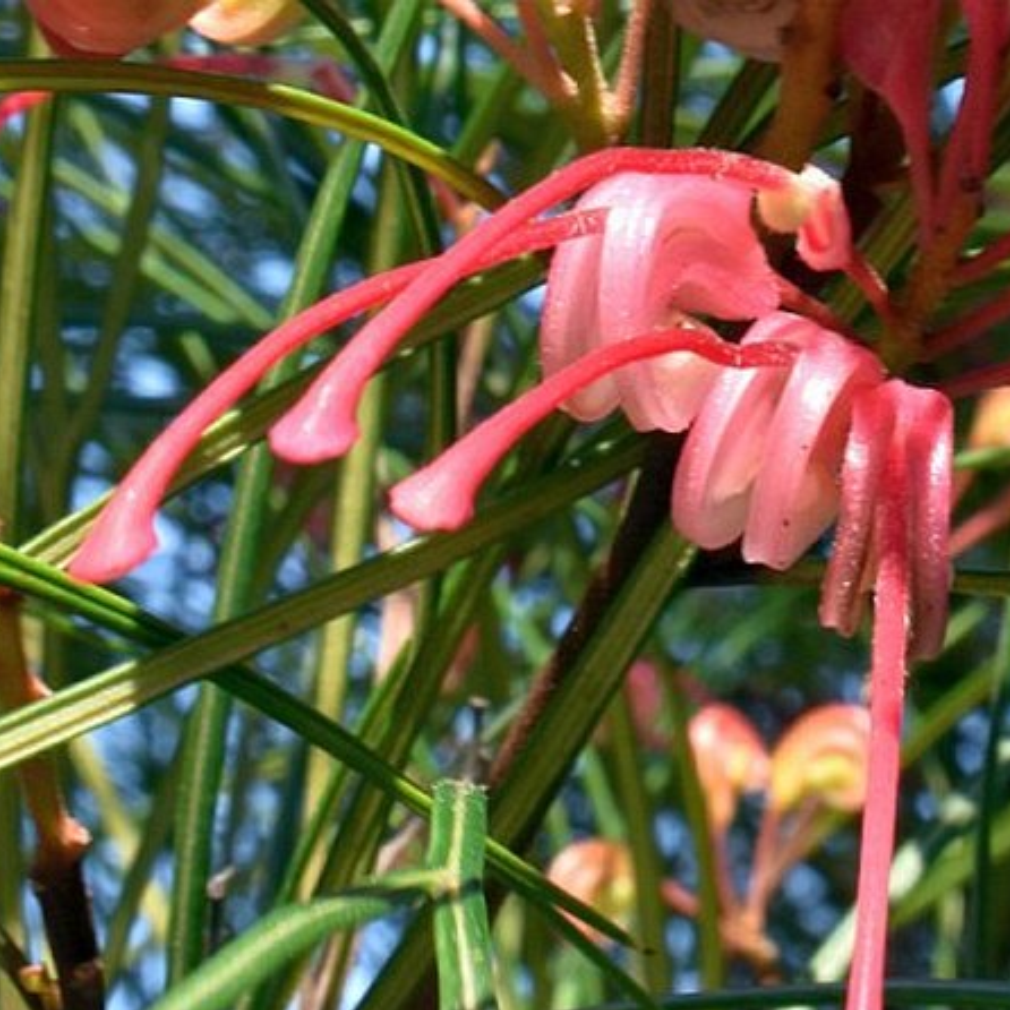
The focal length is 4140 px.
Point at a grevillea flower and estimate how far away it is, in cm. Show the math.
Position in the image: (401, 313)
Edges: (75, 558), (802, 177)
Size in the image = √((802 − 75)² + (558 − 177)²) = 821 px
True size ≈ 3.6 cm
Distance = focal length × true size ÷ size in the image = 4140 × 3.6 ÷ 821 = 18.2 cm
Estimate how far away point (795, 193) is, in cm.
19.7
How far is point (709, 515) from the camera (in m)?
0.197
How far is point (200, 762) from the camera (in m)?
0.245
